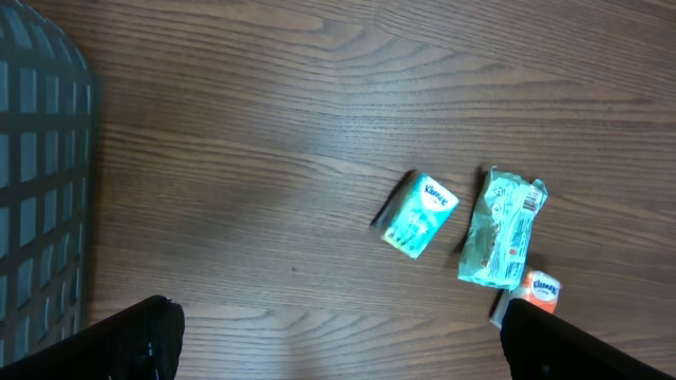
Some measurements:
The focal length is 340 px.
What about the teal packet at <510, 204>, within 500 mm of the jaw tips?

Yes

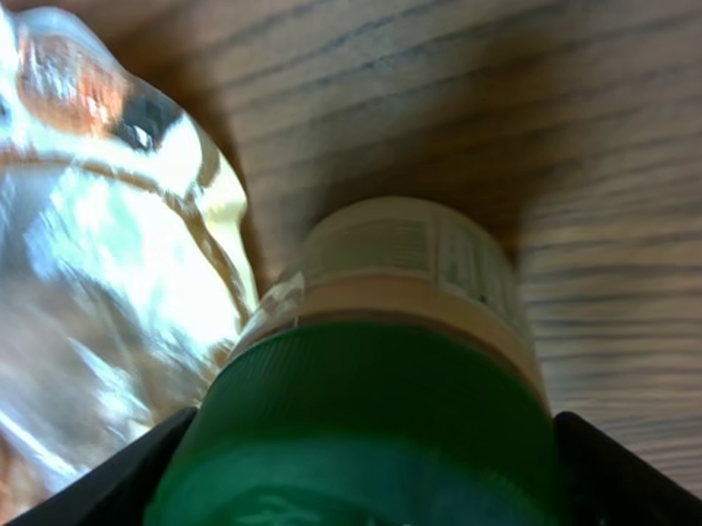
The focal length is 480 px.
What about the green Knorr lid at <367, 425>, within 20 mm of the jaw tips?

No

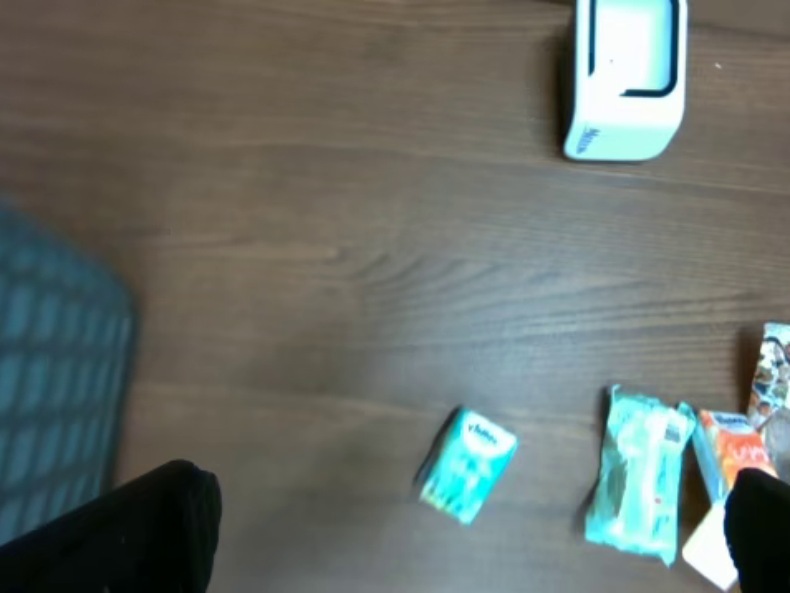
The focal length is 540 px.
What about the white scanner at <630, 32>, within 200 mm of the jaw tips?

No

